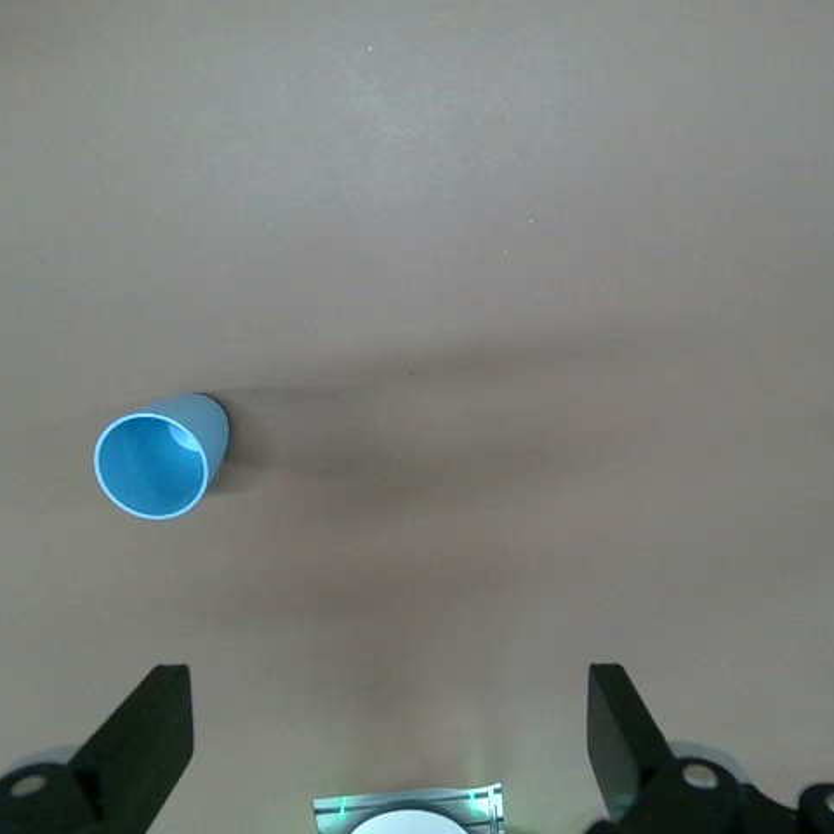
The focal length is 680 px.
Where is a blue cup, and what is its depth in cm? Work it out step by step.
Location: (157, 459)
Opposite edges: (103, 488), (228, 430)
Size in pixels = sqrt((228 - 103)^2 + (488 - 430)^2) = 138 px
Actual size: about 10.1 cm
Distance = focal length * actual size / size in pixels = 680 * 10.1 / 138 = 49.8 cm
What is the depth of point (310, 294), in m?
0.54
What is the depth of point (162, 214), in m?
0.51
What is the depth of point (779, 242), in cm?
53.5
